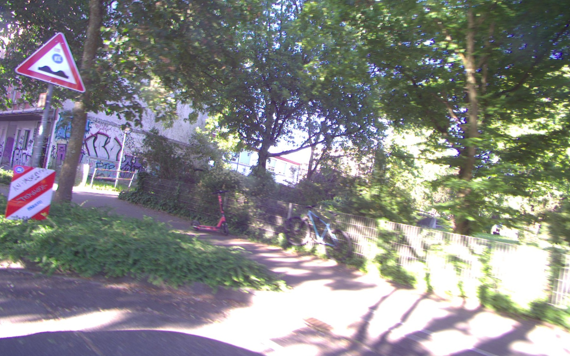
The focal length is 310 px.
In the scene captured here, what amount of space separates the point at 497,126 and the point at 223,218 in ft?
24.1

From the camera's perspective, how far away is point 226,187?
9.77 m

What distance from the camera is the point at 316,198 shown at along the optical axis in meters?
11.0

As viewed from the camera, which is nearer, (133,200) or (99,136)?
(133,200)

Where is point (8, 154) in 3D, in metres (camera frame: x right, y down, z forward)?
(-22.32, -1.84, 25.12)

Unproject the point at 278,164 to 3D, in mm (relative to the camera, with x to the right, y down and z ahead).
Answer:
(-1118, -2095, 52163)

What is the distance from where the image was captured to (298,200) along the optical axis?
407 inches

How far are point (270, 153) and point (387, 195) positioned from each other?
906 centimetres

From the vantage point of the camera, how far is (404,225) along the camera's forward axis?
7.93 m

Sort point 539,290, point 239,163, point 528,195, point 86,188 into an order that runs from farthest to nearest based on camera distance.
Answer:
point 239,163 → point 86,188 → point 528,195 → point 539,290

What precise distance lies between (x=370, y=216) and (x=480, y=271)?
262cm

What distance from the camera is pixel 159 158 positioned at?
13109 millimetres

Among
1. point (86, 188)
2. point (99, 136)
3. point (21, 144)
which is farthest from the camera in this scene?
point (21, 144)

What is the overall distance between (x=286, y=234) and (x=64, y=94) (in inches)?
256

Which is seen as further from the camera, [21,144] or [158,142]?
[21,144]

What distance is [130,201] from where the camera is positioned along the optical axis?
501 inches

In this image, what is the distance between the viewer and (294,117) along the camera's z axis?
15.6 metres

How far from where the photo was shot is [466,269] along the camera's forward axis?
6890mm

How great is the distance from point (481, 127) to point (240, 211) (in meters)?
6.85

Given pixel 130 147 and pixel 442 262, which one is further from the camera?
pixel 130 147

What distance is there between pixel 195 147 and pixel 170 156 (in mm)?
13231

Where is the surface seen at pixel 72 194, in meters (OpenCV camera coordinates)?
(-4.26, 0.31, 6.22)

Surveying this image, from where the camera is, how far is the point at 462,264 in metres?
7.16
